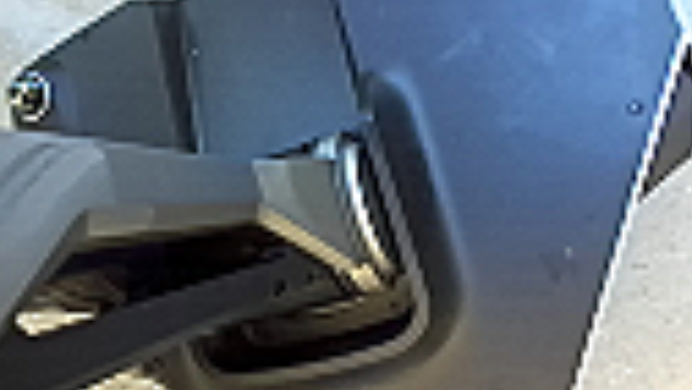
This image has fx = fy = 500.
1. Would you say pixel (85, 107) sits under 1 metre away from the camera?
yes
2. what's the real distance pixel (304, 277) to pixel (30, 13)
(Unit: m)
0.985 metres
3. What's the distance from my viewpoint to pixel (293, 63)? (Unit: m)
0.486 metres
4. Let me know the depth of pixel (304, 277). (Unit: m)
0.295 metres
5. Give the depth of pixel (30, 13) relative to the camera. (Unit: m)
0.971 metres
